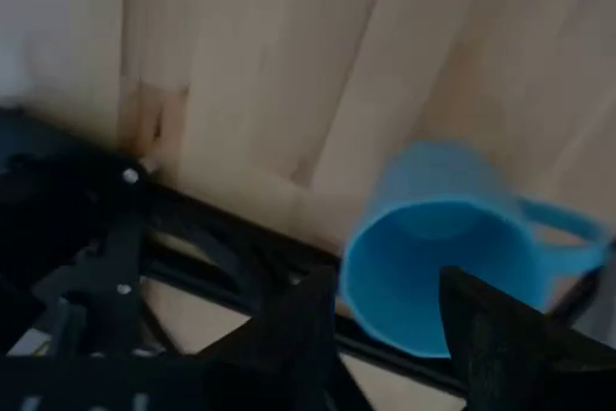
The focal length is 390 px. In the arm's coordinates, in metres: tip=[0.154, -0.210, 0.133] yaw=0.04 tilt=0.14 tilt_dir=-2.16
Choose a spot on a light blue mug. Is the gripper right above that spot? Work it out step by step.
Light blue mug: at (447, 218)
Where the gripper would land: (393, 142)
Offset right in the picture ~ 0.037 m
Offset up in the picture ~ -0.049 m
Picture right, in the arm's axes = (cos(yaw), sin(yaw)) = (cos(0.04), sin(0.04)) = (0.999, 0.040)
Picture up, in the arm's axes = (-sin(yaw), cos(yaw)) = (-0.040, 0.999)
Move = offset right * picture right + offset up * picture up = 0.037 * (0.999, 0.040) + (-0.049) * (-0.040, 0.999) = (0.039, -0.047) m
Target = tip + move = (0.154, -0.210) + (0.039, -0.047) = (0.193, -0.257) m
Distance to move = sqrt(0.039**2 + (-0.047)**2) = 0.061 m
Lined up (within 0.02 m)? 0.061 >= 0.02, so no
